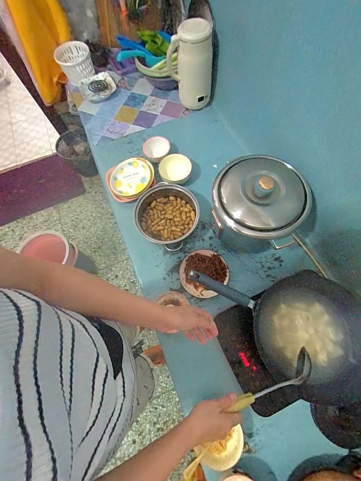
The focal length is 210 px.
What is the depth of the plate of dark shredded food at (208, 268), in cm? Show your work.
Edges: (179, 274), (229, 274)
True size ≈ 17.9 cm
Size in the image = 229 - 179 = 50 px
Distance from the camera = focal length · true size / size in the image = 210 · 17.9 / 50 = 75.2 cm
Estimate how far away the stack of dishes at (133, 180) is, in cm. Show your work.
Edges: (110, 192), (152, 166)
True size ≈ 20.9 cm
Size in the image = √((152 - 110)² + (192 - 166)²) = 49 px
Distance from the camera = focal length · true size / size in the image = 210 · 20.9 / 49 = 89.6 cm
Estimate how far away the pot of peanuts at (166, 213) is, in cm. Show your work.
Edges: (185, 188), (149, 240)
True size ≈ 24.3 cm
Size in the image = √((185 - 149)² + (240 - 188)²) = 63 px
Distance from the camera = focal length · true size / size in the image = 210 · 24.3 / 63 = 81.0 cm
